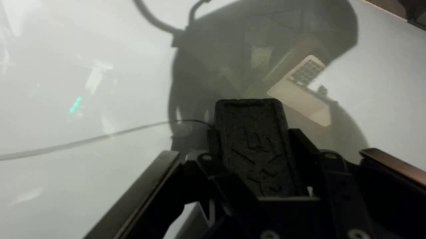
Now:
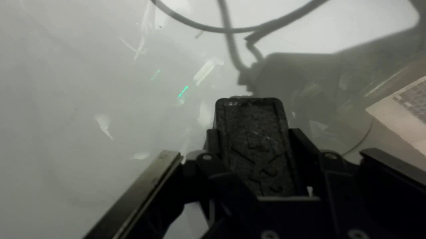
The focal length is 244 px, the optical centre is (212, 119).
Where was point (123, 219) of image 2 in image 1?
on the gripper
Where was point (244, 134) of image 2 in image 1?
moved
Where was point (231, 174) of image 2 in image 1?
on the gripper
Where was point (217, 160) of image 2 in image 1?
on the gripper
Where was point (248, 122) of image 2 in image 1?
moved
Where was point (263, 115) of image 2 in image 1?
moved
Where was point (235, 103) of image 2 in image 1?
moved
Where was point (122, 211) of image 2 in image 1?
on the gripper
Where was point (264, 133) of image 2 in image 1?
moved
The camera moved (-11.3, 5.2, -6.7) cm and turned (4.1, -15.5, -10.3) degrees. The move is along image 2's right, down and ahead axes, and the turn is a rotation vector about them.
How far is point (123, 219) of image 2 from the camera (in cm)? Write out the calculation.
Same point in image 1: it moves with the camera, so can't triangulate
Depth ≈ 8.3 cm
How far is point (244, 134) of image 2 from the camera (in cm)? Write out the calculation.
Same point in image 1: it moved, so can't triangulate
Depth ≈ 15.7 cm
